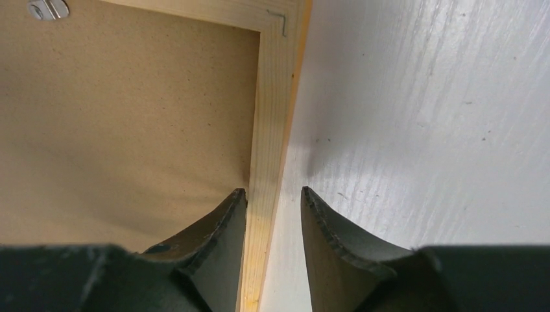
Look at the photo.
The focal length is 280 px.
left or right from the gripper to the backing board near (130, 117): left
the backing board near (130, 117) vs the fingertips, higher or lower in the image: higher
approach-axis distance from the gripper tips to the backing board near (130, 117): 0.034 m
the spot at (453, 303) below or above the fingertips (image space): below
